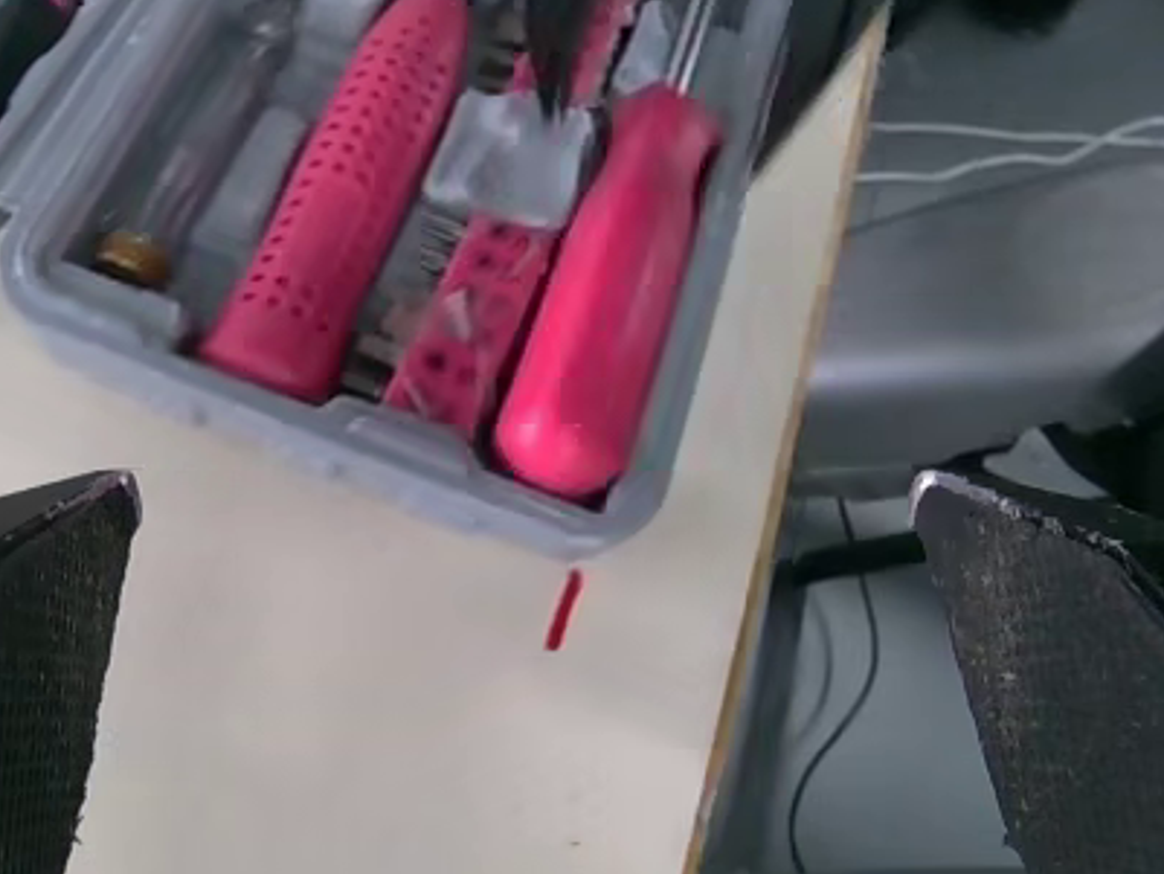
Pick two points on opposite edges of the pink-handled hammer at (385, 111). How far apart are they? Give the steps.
True span ≈ 2.2 cm
Edges: (338, 87), (436, 137)
Apparent span = √((436 - 338)² + (137 - 87)²) = 110 px
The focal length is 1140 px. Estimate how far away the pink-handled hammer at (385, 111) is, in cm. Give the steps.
Distance from the camera = focal length × true span / apparent span = 1140 × 2.2 / 110 = 22.8 cm
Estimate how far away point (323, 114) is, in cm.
22.8
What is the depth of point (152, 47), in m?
0.22
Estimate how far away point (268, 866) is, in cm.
17.5
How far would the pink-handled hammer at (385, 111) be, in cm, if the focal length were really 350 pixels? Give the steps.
Distance from the camera = focal length × true span / apparent span = 350 × 2.2 / 110 = 7.0 cm
